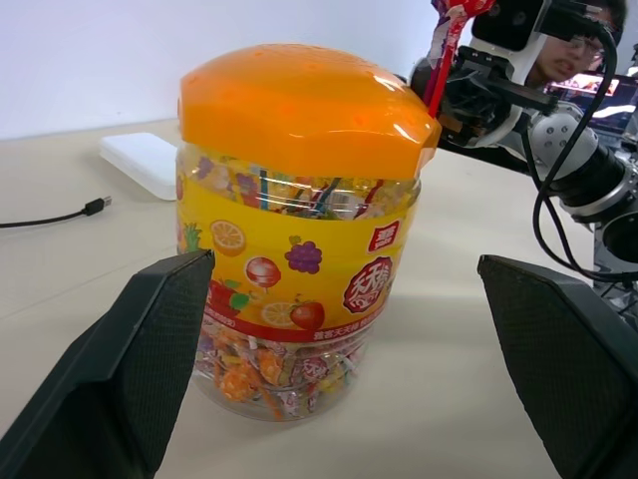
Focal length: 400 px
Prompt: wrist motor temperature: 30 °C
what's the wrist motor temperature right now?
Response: 30 °c

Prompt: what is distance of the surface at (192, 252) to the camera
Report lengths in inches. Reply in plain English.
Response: The depth at the surface at (192, 252) is 3.9 inches.

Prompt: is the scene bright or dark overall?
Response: it's bright overall, with a pale wall and table that are well lit.

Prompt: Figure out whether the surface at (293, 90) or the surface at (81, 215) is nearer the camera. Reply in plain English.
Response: Between the surface at (81, 215) and the surface at (293, 90), the one that comes first in depth is the surface at (293, 90).

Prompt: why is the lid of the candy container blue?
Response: it isn't blue, it's orange.

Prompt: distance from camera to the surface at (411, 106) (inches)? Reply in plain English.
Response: Looking through the camera, the surface at (411, 106) is about 7.0 inches away.

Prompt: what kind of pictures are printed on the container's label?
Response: the label has pictures of fruit on it, like grapes and orange slices.

